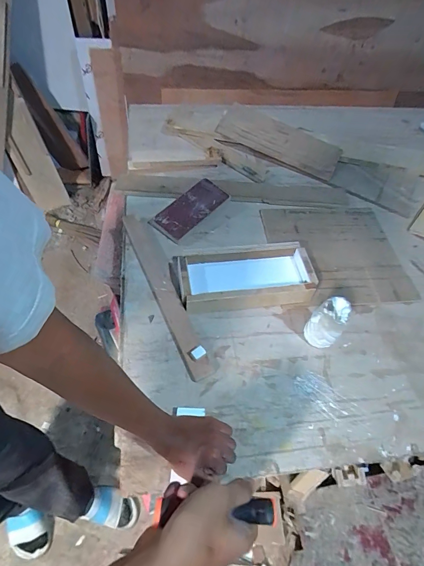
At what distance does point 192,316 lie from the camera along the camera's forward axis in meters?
0.649

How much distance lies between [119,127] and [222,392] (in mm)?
1388

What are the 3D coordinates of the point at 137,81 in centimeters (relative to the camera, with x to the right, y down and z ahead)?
(-32.1, -86.2, 137.3)

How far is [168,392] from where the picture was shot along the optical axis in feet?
1.881

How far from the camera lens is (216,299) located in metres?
0.622

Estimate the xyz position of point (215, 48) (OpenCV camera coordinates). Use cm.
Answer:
(1.5, -93.7, 128.4)

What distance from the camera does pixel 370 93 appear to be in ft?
4.743

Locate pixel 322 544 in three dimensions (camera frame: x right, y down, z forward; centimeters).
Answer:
(31.5, 74.7, 91.8)

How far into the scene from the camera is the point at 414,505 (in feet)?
3.231

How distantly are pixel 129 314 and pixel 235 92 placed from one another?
47.45 inches

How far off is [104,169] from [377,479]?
1774 mm

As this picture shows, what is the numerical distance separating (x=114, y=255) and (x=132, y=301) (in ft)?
0.726

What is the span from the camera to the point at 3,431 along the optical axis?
2.168 ft

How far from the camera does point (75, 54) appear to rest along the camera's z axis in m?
1.318

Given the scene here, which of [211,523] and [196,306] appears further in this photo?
[196,306]

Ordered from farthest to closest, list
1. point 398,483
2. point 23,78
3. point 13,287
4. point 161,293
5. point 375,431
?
point 23,78, point 398,483, point 161,293, point 375,431, point 13,287

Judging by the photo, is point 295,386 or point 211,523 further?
point 295,386

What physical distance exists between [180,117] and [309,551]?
1332mm

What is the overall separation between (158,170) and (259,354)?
555 millimetres

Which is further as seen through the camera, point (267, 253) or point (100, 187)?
point (100, 187)

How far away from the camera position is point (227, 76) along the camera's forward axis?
1.348m

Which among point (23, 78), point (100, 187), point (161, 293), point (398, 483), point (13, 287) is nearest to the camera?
point (13, 287)

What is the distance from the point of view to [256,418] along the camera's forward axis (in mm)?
558
